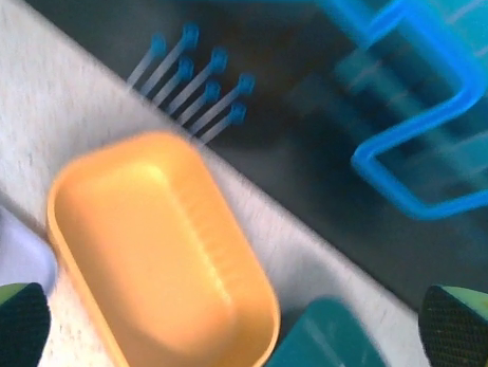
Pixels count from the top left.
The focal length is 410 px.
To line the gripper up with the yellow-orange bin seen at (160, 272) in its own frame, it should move 7.6 cm left and 22.8 cm down.
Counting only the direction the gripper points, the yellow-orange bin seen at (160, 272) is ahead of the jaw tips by 25.5 cm.
